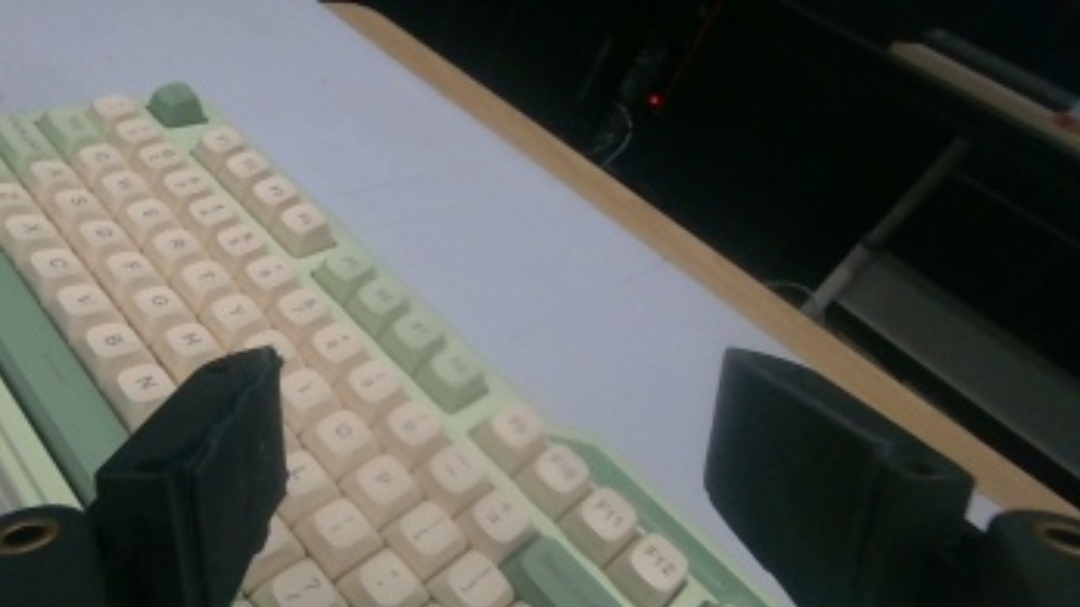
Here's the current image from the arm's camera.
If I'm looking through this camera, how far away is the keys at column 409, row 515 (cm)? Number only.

18.4

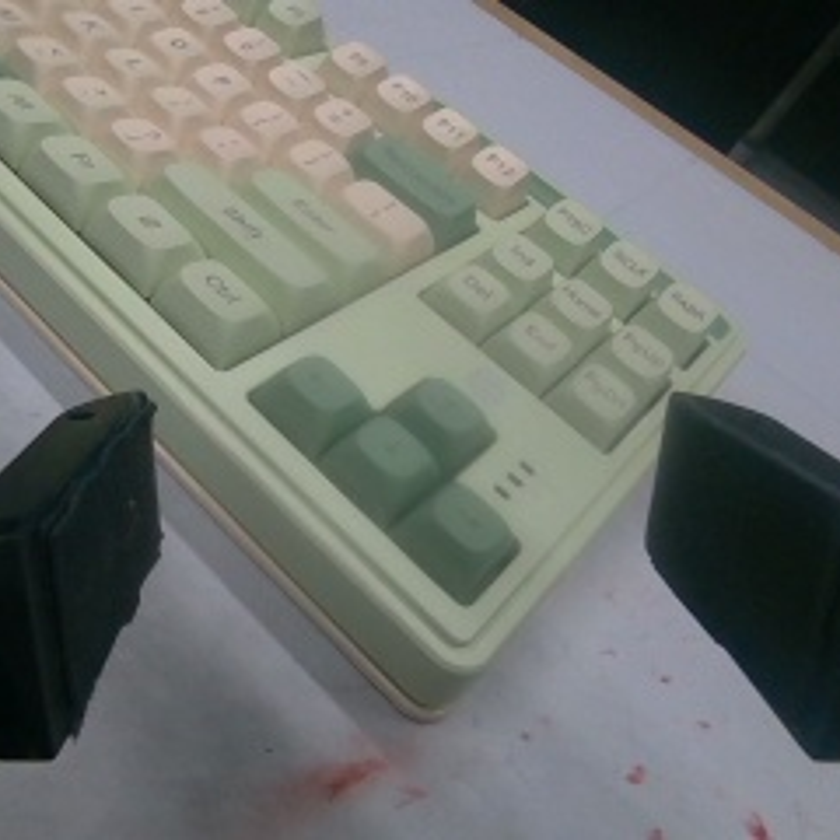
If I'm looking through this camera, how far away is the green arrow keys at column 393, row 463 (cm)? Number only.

14.0

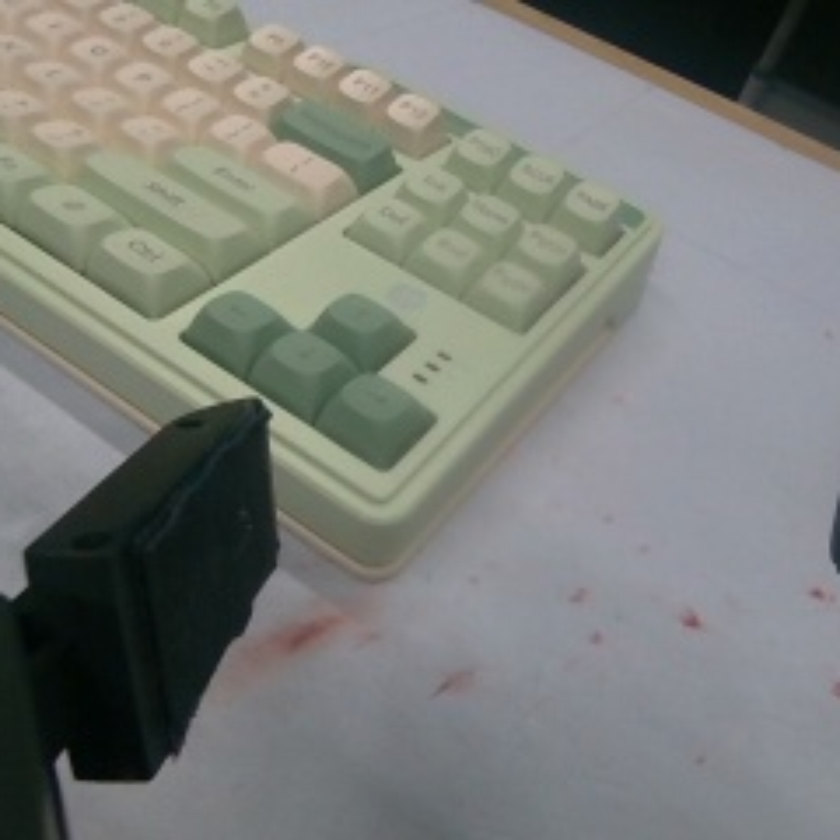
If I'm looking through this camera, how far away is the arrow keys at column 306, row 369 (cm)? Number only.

16.1

